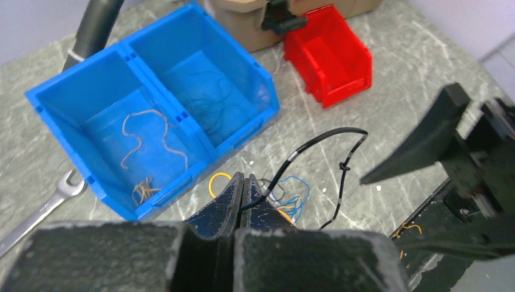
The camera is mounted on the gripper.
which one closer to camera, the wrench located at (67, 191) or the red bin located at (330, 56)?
The wrench

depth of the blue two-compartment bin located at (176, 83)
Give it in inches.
Approximately 20.6 in

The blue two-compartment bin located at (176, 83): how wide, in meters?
Approximately 0.300 m

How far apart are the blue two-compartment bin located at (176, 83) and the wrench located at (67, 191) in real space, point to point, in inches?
Approximately 10.6 in

